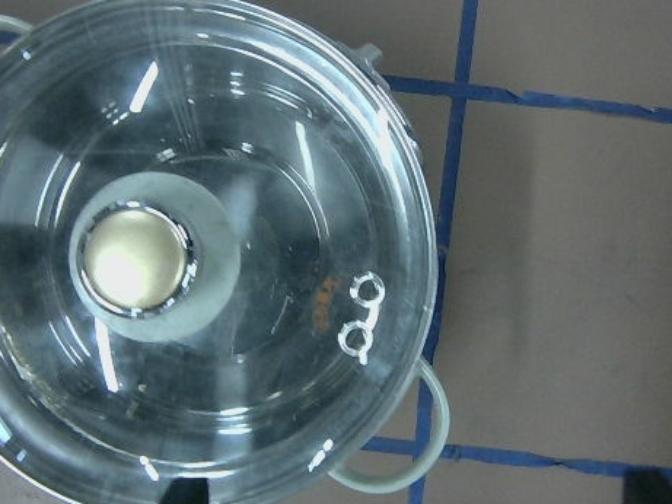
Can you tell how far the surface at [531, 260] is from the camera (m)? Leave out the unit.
0.444
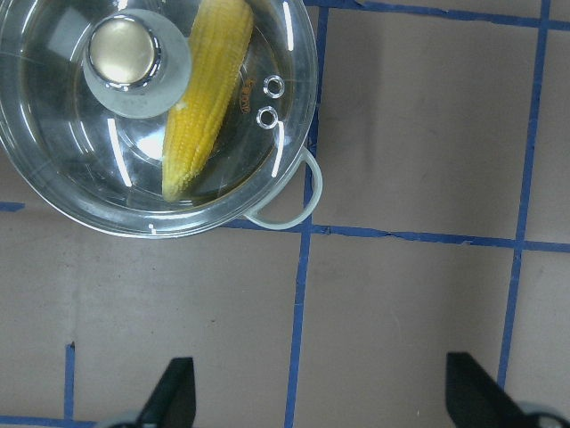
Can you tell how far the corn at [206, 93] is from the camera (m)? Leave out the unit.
0.341
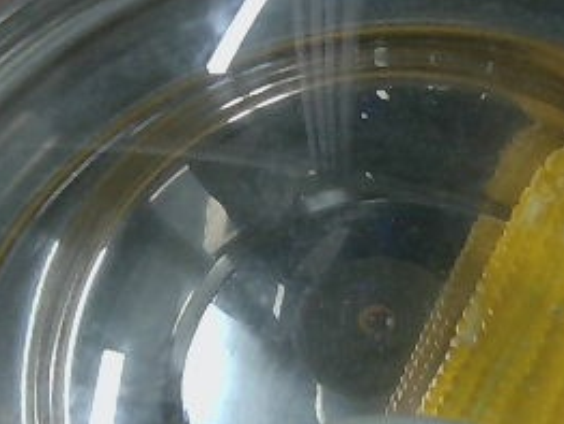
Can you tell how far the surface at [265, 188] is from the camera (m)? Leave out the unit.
0.277
